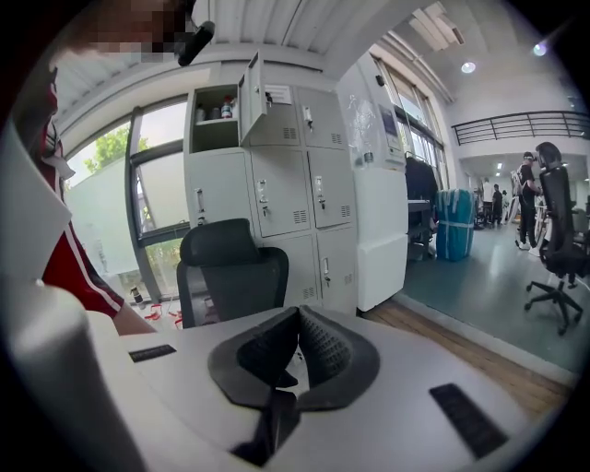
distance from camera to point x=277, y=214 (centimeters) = 67.4
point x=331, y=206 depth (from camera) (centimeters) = 76.9
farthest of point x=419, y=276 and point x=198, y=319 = point x=419, y=276
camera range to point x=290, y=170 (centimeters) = 66.5
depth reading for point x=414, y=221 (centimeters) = 152.3
